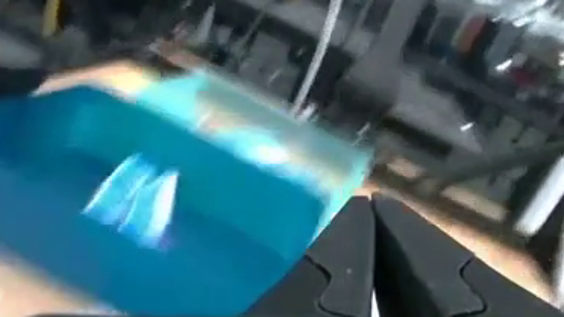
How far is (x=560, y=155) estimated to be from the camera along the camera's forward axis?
0.726 metres

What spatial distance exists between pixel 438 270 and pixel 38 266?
1.069 feet

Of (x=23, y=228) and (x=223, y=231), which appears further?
(x=223, y=231)

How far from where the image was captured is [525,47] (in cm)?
245.9

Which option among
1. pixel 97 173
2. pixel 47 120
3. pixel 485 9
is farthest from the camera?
pixel 485 9

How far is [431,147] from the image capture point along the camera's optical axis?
1.094 meters

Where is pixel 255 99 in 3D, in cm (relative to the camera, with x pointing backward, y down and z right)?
(-68.5, -8.3, -3.6)

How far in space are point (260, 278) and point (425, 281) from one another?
0.378 meters

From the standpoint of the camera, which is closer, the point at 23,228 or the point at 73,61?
the point at 23,228

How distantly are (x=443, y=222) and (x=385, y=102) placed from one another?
8.05 inches

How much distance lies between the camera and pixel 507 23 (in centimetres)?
246.0

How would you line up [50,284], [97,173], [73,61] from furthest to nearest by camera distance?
[73,61], [97,173], [50,284]

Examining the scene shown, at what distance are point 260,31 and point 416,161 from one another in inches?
17.56

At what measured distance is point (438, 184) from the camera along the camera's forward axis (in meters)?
0.787

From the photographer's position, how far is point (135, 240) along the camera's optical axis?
0.305m

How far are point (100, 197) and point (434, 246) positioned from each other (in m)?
0.352

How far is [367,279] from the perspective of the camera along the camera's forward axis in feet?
0.220

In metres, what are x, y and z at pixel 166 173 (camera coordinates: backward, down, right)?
(-0.491, 0.014, -0.113)

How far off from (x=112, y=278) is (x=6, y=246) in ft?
0.253

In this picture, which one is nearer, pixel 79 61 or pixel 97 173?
pixel 97 173

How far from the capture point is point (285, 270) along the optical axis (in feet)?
1.506

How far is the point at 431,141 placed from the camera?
1.090 meters

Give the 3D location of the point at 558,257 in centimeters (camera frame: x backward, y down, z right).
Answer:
(-73.9, 15.2, 42.7)
